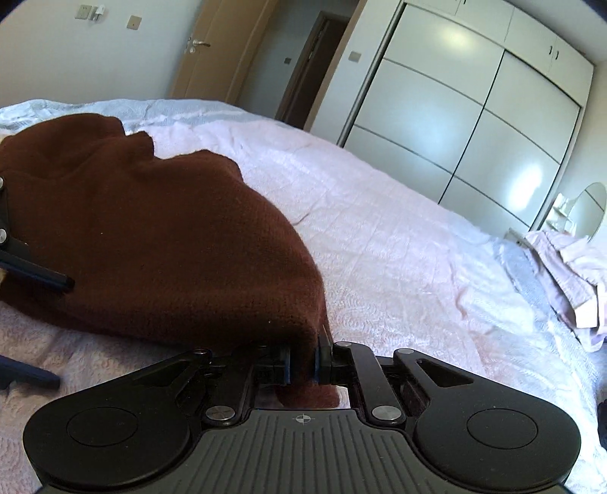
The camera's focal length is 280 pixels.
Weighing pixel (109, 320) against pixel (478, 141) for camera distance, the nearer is pixel (109, 320).
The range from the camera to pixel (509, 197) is 1.61 m.
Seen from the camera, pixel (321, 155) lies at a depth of 1.04 m.
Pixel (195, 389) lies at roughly 0.07 m from the camera.
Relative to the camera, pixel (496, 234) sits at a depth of 1.74 m.
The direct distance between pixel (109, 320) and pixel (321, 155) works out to 1.03 m.
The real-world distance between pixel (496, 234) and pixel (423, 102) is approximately 1.09 m.
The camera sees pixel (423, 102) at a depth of 1.67 m.
